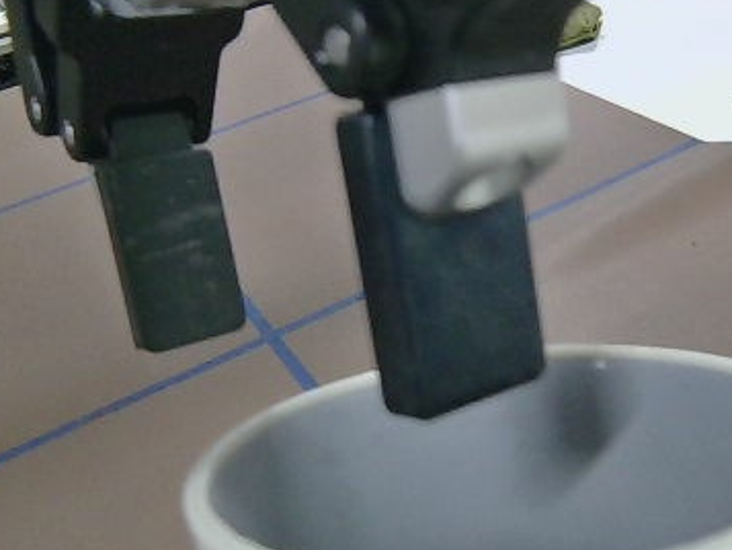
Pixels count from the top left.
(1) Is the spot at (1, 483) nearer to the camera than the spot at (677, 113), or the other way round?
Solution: spot at (1, 483)
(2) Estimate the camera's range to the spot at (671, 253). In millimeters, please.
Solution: 654
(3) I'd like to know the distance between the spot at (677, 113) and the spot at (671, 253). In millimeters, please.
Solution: 473
